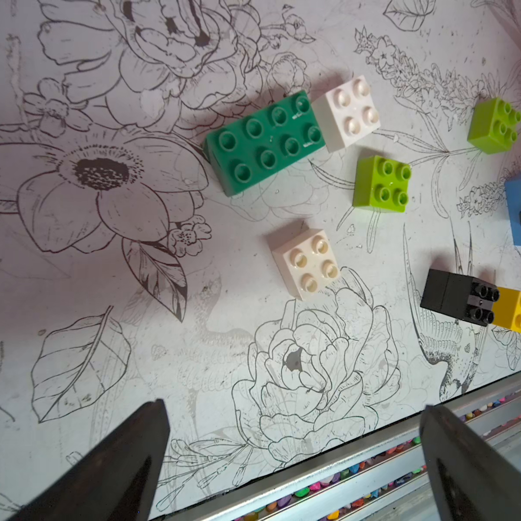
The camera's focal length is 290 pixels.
Query: Rotate this picture by 180°. Which side is the lime square brick at (381, 185) on relative to the long dark green plastic brick at (254, 147), left or right? Answer in JSON.
Result: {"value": "left"}
Query: Suppose the camera faces due south. Is the white square plastic brick at (346, 114) on the east or west side of the long dark green plastic brick at (254, 147)? Answer in JSON.
Result: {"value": "west"}
Query: Splitting the photo down the middle, which half would be wrong to throw away if the white square plastic brick at (346, 114) is needed, left or right? Answer in JSON.
Result: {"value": "right"}
